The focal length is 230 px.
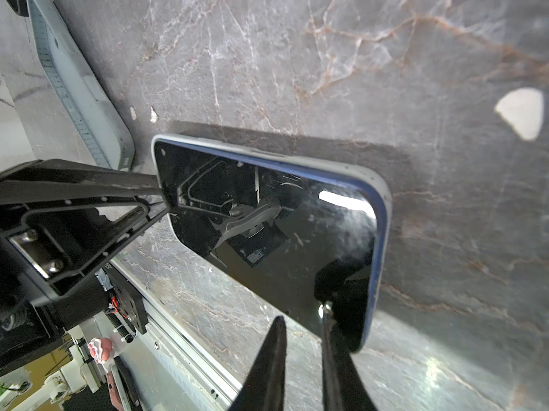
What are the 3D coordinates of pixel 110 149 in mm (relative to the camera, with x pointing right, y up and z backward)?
(-151, 50, -237)

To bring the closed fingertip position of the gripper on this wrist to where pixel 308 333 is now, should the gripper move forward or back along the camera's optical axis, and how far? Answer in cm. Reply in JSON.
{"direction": "forward", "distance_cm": 4.1}

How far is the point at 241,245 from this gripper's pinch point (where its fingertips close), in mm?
49

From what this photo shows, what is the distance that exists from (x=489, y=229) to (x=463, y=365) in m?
0.055

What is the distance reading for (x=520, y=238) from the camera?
59 mm

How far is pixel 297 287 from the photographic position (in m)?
0.105

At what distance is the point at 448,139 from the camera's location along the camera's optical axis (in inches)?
2.49

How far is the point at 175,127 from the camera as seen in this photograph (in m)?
0.156

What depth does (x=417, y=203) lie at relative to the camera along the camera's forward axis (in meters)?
0.075

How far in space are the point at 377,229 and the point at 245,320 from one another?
5.56 inches

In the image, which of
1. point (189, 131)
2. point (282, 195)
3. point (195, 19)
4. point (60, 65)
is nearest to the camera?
point (282, 195)

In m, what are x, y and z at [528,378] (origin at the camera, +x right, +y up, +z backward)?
(0.084, -0.054, -0.069)

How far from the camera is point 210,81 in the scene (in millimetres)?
121

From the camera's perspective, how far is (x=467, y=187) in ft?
0.210

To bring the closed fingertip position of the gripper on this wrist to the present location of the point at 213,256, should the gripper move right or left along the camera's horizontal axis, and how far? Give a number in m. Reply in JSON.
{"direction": "left", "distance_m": 0.046}

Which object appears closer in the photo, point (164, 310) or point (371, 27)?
point (371, 27)

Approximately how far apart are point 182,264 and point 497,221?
0.222 m

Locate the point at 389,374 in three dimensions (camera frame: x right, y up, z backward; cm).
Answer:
(5.5, -7.5, -10.7)

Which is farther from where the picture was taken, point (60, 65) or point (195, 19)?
point (60, 65)

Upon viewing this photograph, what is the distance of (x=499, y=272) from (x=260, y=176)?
0.088 m

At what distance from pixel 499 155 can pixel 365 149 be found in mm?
38

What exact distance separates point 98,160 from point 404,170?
28.2 cm

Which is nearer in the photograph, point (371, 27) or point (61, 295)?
point (371, 27)

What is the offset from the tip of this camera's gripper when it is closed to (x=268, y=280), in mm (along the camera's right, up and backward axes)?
(-13, 12, -23)

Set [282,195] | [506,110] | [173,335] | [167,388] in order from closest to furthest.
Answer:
1. [506,110]
2. [282,195]
3. [173,335]
4. [167,388]

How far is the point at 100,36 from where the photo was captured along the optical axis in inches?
7.15

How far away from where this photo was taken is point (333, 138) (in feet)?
0.287
